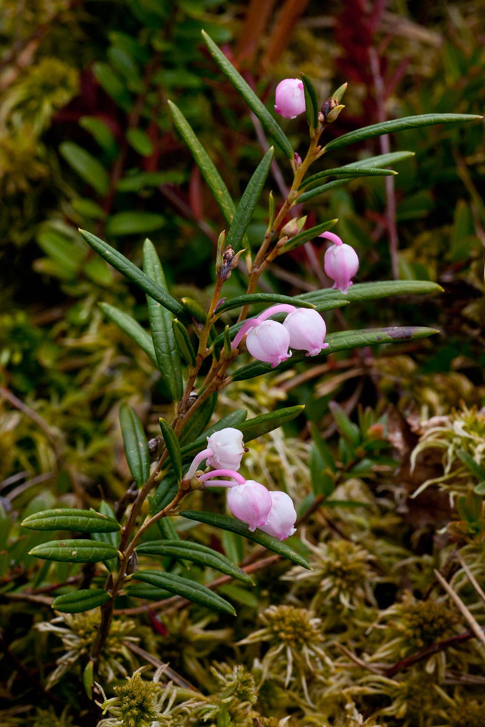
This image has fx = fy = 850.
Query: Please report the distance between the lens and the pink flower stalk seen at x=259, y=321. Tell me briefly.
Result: Around 12.2 cm.
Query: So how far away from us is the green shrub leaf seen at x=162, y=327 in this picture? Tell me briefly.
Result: Somewhere near 13.8 cm.
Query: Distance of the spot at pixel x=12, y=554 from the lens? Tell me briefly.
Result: 16.2 cm from the camera.
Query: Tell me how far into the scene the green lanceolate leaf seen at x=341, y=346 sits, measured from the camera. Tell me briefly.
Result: It's 12.7 cm away.
